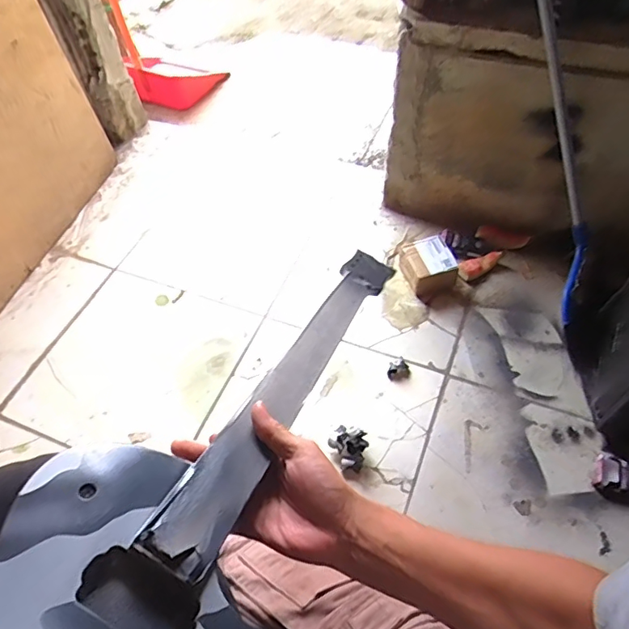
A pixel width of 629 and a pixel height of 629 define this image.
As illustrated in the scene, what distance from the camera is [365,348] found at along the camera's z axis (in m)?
1.049

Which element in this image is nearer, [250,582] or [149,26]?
[250,582]

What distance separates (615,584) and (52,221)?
4.280 ft

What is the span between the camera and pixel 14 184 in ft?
3.688

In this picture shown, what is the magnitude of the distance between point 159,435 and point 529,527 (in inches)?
26.35

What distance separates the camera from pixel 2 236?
1.119 meters

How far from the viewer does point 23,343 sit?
1100 mm

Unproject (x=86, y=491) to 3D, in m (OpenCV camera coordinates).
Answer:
(-0.170, 0.132, 0.379)

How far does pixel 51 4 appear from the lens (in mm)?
1173

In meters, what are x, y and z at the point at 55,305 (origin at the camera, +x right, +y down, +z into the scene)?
(-0.582, -0.021, 1.143)

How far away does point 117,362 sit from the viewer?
1052 mm

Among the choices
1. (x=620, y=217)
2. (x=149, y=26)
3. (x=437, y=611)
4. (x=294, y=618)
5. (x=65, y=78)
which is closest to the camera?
(x=437, y=611)

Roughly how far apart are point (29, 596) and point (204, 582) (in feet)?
0.363

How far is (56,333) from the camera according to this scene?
1.108 metres

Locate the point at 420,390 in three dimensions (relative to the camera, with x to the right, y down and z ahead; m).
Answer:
(0.203, 0.147, 0.978)

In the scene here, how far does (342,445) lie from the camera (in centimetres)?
89.3

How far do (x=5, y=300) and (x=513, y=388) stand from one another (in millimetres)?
1123

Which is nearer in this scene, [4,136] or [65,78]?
[4,136]

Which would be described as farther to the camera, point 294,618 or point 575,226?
point 575,226

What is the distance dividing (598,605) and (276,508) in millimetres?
247

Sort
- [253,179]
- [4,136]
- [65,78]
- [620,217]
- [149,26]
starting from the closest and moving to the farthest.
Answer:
[620,217] < [4,136] < [65,78] < [253,179] < [149,26]

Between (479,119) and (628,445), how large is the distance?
0.665m

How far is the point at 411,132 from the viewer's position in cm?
109.1
